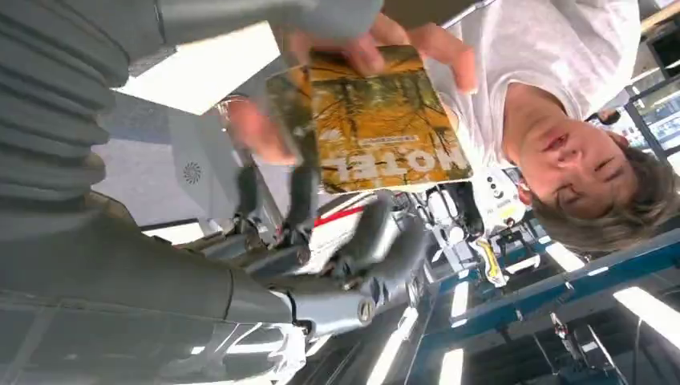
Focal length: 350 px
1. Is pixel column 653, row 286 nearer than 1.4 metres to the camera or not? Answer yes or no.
No.
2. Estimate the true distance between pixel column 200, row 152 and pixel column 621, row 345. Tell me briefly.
About 3.29 metres.
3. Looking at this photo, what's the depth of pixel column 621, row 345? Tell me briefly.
Roughly 2.65 metres from the viewpoint.
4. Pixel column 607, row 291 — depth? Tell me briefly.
Looks like 3.14 metres.
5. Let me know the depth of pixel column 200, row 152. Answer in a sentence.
The camera is 1.44 metres from pixel column 200, row 152.
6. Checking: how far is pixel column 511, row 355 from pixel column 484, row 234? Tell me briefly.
1.99 metres
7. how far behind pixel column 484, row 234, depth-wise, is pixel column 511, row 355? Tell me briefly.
1.31 metres more distance.
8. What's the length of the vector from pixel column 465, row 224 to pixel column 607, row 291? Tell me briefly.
About 2.27 metres, straight-line.
